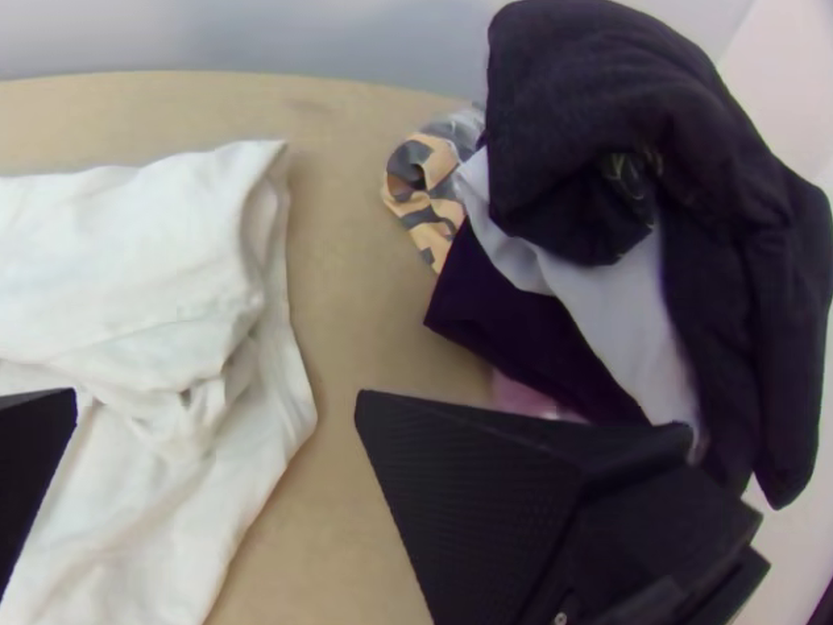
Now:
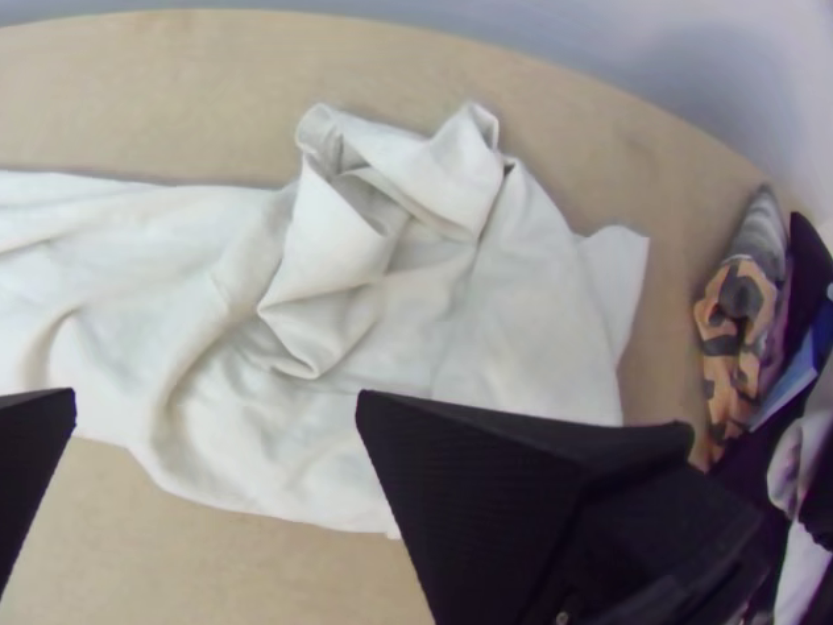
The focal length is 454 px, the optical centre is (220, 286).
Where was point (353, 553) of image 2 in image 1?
hidden
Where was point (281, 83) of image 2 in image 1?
[28, 123]
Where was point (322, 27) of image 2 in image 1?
[61, 86]
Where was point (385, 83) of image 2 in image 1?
[94, 110]
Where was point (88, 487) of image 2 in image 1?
out of view
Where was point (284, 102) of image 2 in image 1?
[28, 132]
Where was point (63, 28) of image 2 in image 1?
out of view
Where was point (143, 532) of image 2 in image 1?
out of view
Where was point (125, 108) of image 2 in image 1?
out of view
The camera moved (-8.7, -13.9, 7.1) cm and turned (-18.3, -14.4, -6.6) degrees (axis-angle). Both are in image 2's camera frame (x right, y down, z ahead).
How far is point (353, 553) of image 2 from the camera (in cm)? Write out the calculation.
Same point in image 1: hidden, so can't triangulate
Depth ≈ 18.3 cm
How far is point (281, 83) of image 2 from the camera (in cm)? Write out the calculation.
Same point in image 1: (28, 123)
Lens distortion: too large to triangulate
Depth ≈ 22.3 cm
